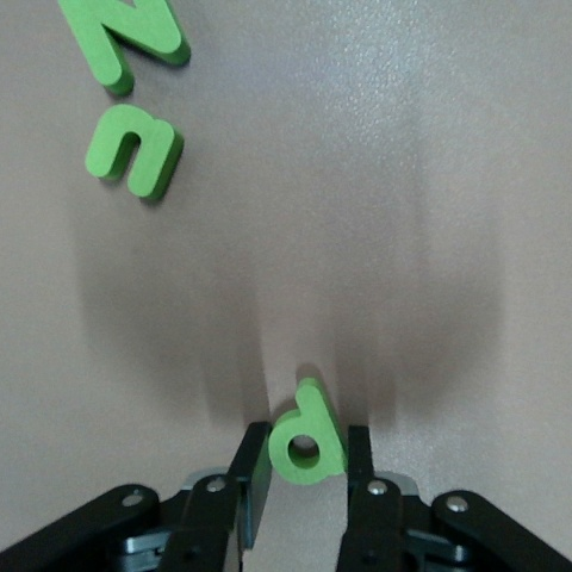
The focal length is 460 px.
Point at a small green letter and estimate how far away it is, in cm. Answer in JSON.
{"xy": [125, 125], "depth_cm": 13.9}
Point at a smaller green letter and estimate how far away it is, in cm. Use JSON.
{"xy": [314, 420], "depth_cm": 15.0}
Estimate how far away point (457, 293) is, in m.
0.151
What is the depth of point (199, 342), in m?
0.156
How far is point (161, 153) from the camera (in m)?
0.140
